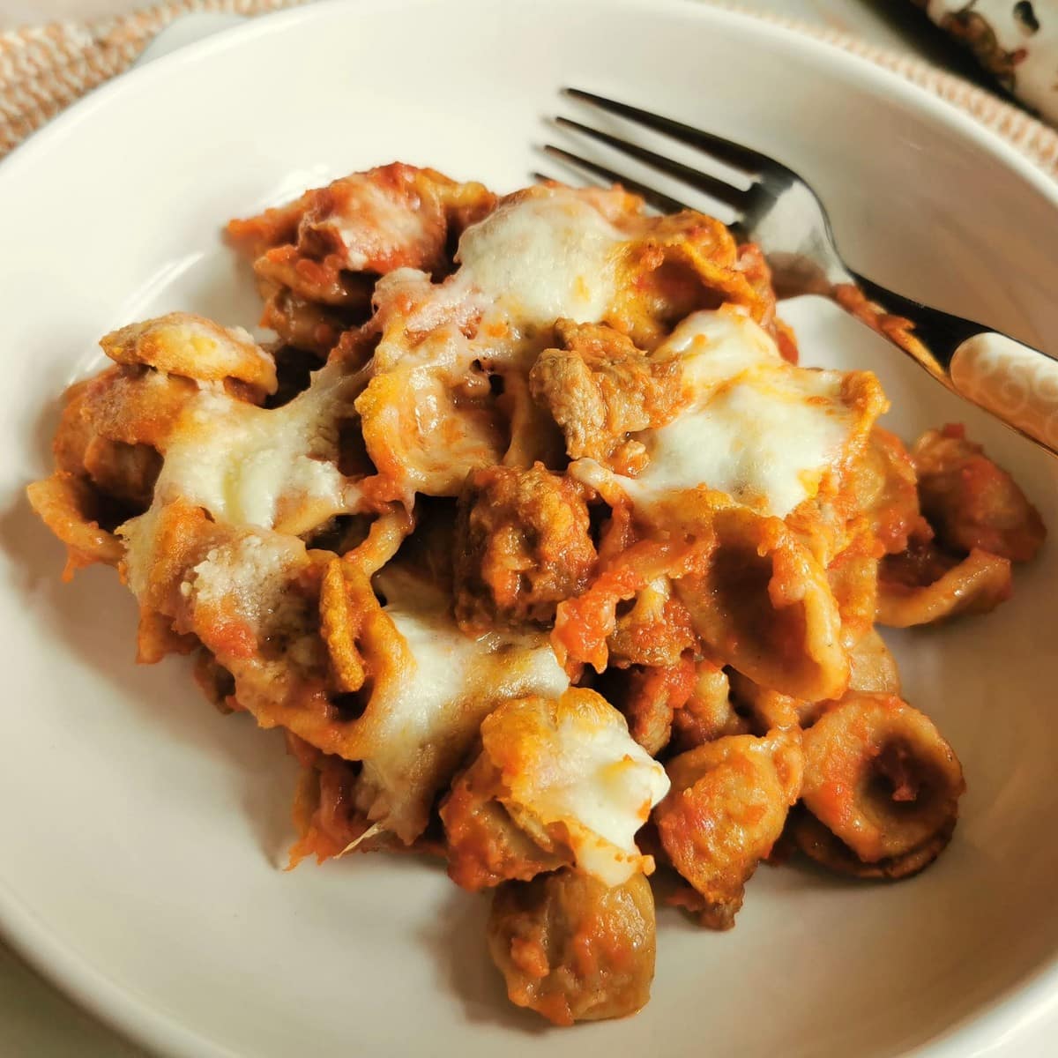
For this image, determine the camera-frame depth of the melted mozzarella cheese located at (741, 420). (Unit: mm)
Somewhere near 213 mm.

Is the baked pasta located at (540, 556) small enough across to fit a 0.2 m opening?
yes

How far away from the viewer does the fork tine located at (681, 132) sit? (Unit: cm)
It's about 27.4 cm away.

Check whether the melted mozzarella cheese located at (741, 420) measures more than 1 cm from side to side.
yes

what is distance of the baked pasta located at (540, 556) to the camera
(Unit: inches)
That's 7.9 in.

